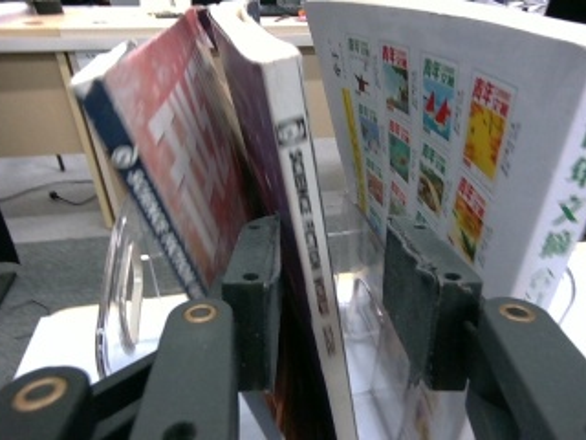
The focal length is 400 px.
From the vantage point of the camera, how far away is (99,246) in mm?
1505

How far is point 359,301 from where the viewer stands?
322 millimetres

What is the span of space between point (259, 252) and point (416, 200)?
0.429ft

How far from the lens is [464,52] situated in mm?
131

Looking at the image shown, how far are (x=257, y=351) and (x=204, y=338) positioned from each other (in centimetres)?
1.6

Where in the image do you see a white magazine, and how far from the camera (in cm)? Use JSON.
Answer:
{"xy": [480, 138], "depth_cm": 13.1}

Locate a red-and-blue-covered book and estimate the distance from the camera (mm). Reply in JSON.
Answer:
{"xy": [169, 156], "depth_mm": 88}

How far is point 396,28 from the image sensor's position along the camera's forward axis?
0.167 metres

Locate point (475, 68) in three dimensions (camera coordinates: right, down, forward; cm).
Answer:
(5.9, -4.9, 12.8)

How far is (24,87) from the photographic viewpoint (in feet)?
4.167

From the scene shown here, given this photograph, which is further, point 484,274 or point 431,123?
point 431,123

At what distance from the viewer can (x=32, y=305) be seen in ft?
4.109

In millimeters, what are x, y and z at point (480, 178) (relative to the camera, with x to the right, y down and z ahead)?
(64, -14, 134)

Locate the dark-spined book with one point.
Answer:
(303,228)

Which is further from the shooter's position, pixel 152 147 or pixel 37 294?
pixel 37 294

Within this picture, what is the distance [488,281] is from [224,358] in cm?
11.1

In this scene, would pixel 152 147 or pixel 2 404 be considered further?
pixel 152 147

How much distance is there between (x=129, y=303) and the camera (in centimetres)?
22.3

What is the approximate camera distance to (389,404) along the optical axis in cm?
27.2

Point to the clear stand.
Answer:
(119,283)

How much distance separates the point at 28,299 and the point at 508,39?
1.503 meters
